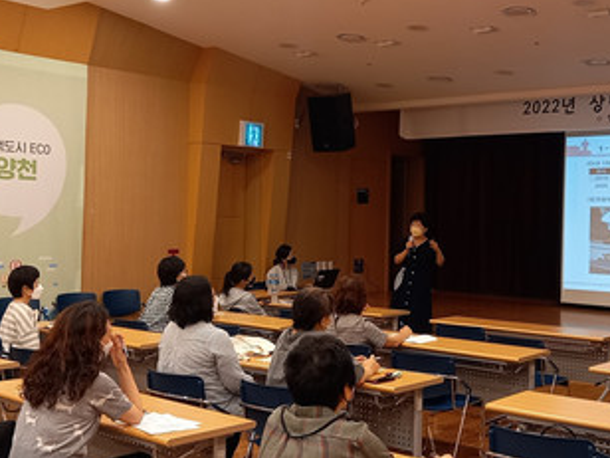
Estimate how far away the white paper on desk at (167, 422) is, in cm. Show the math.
Opposite edges: (137, 424), (199, 424)
Physical size ≈ 25.2 cm
Size in pixels = 199 − 137 = 62 px
Focal length ≈ 800 px
Depth = focal length × physical size ÷ size in pixels = 800 × 25.2 ÷ 62 = 325.2 cm
